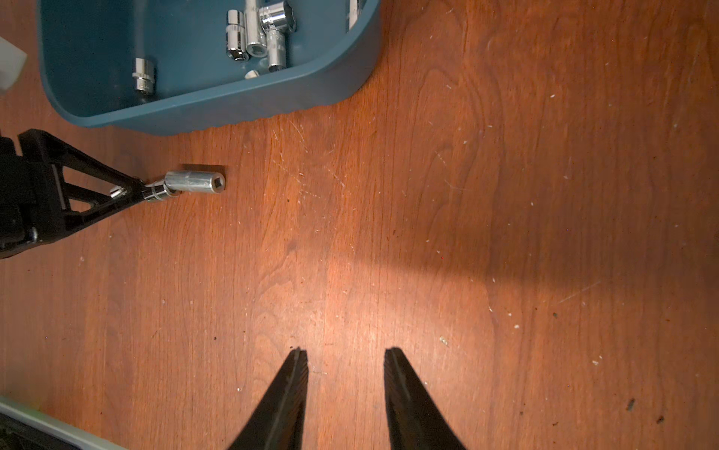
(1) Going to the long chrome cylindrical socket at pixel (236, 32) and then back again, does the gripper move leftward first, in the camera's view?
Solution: yes
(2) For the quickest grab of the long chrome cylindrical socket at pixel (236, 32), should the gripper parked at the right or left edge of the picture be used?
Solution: left
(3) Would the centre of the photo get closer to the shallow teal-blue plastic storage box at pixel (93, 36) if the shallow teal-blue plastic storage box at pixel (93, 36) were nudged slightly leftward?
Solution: no
